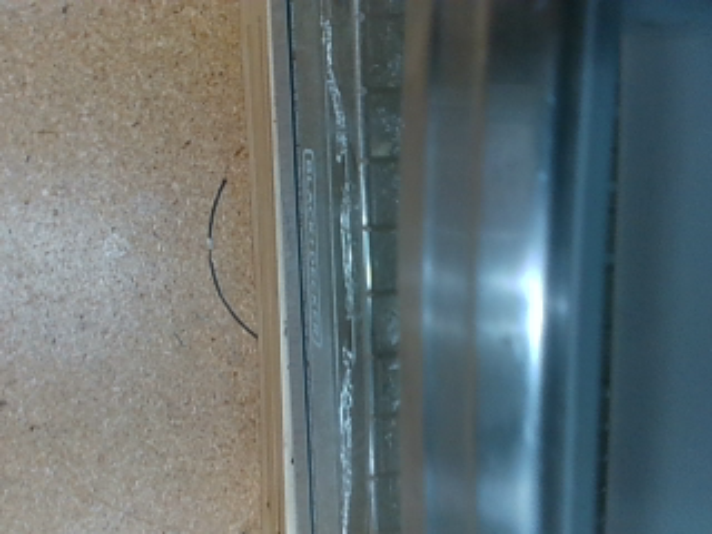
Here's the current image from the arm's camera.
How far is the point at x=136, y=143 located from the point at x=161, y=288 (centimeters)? I'd say 6.3 cm.
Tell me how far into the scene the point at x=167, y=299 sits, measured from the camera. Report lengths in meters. It's about 0.304 m away.
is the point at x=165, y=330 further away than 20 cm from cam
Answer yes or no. yes
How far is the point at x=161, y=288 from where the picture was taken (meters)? Looks like 0.302 m.
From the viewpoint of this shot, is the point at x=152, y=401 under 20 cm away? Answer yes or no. no
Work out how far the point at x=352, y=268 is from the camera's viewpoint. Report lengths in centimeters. Around 22.9 cm.
